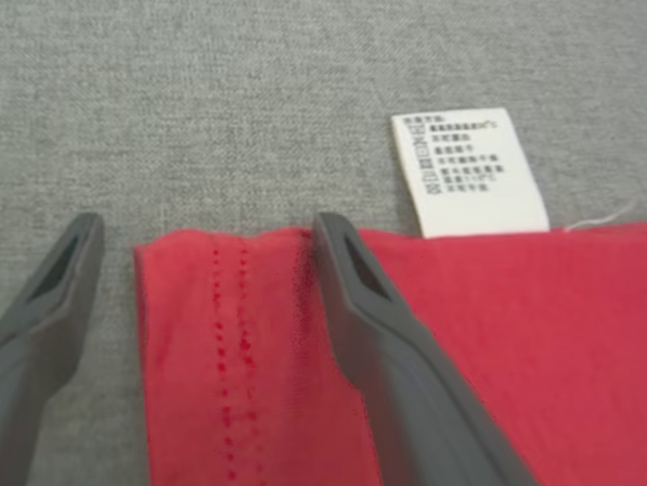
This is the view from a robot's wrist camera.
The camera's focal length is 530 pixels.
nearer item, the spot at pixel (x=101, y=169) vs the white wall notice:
not found
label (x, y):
(x=469, y=171)
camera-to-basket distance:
can't see any basket
